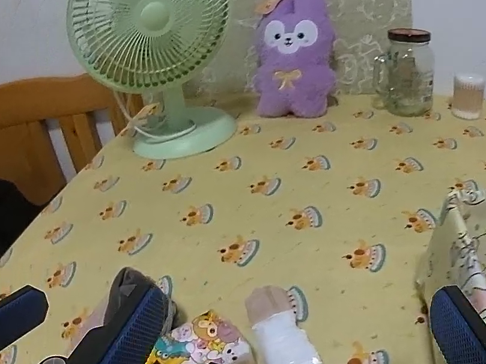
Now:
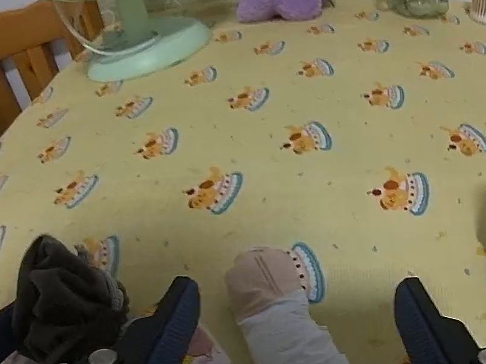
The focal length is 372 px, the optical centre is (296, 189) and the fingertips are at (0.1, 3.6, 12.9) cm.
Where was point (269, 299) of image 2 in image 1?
[272, 314]
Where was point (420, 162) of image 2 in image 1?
[383, 237]
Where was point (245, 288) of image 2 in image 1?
[257, 307]
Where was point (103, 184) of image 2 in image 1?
[157, 241]
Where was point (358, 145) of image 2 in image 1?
[341, 224]
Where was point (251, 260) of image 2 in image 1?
[262, 292]
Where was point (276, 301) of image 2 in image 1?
[276, 315]
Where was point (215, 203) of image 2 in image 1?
[240, 259]
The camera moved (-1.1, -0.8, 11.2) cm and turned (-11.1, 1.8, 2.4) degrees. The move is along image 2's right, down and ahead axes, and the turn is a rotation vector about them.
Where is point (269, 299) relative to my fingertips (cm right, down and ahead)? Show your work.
In image 1: (272, 314)
Lens distortion: small
Without the rotation = (272, 314) rotated by (11.1, -1.8, -2.4) degrees = (265, 239)
Shift in y = 239 − 299 = -60 px
Pixels from centre = 239 − 189 = 50 px
Depth = (focal length × move down − pixels from centre × move ahead) / shift = (372 × (-0.8) − 50 × 11.2) / (-60) = (-297.6 − 560) / (-60) = -857.6 / (-60) = 14.3 cm
Right of the camera ≈ -1.1 cm
Down from the camera ≈ 4.4 cm
Offset = (right, down, depth) − fingertips = (-1.1, 4.4, 14.3) − (0.1, 3.6, 12.9) = (-1.2, 0.8, 1.4) cm
Between the fingers? maybe
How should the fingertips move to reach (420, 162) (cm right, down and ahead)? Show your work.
In image 1: (383, 237)
Lens distortion: too large to triangulate
Depth ≈ 23.5 cm
Right of the camera ≈ 8.2 cm
Down from the camera ≈ -1.8 cm
Offset = (right, down, depth) − fingertips = (8.2, -1.8, 23.5) − (0.1, 3.6, 12.9) = (8.1, -5.4, 10.6) cm
Between the fingers? no
